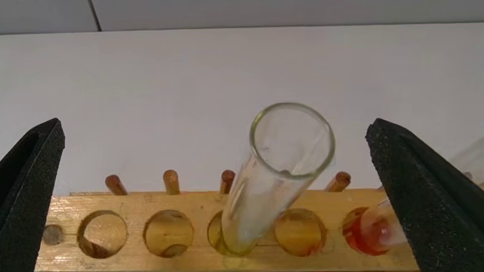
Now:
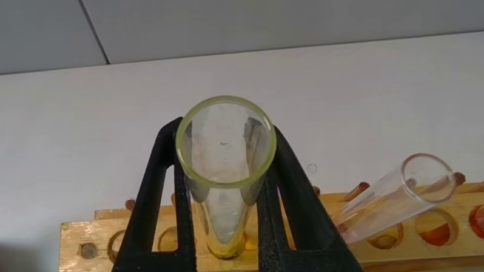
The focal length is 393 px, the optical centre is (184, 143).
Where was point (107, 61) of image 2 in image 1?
[99, 28]
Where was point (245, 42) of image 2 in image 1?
[254, 14]
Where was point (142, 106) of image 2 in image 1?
[132, 79]
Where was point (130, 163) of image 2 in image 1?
[113, 142]
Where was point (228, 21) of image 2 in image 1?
out of view
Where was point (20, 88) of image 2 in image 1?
out of view
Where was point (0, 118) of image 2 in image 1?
out of view
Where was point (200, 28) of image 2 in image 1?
out of view
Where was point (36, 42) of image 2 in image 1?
out of view
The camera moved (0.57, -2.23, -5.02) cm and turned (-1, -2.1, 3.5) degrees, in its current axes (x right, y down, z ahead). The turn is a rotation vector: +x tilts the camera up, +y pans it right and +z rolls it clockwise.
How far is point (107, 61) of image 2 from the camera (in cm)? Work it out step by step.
Match in image 1: (99, 28)
Lens distortion: small
Corrected for the turn = (99, 28) rotated by (1, 2.1, -3.5) degrees = (107, 26)
Disparity in y = 26 - 61 = -35 px
Pixels from centre = 26 - 143 = -117 px
Depth = (focal length · move down - pixels from centre · move ahead) / disparity = (393 · (-2.23) - (-117) · (-5.02)) / (-35) = (-876.39 - 587.34) / (-35) = -1463.73 / (-35) = 41.8 cm
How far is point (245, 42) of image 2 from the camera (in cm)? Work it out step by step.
Match in image 1: (254, 14)
Lens distortion: small
Corrected for the turn = (254, 14) rotated by (1, 2.1, -3.5) degrees = (261, 1)
Disparity in y = 1 - 42 = -41 px
Pixels from centre = 1 - 143 = -142 px
Depth = (focal length · move down - pixels from centre · move ahead) / disparity = (393 · (-2.23) - (-142) · (-5.02)) / (-41) = (-876.39 - 712.84) / (-41) = -1589.23 / (-41) = 38.8 cm
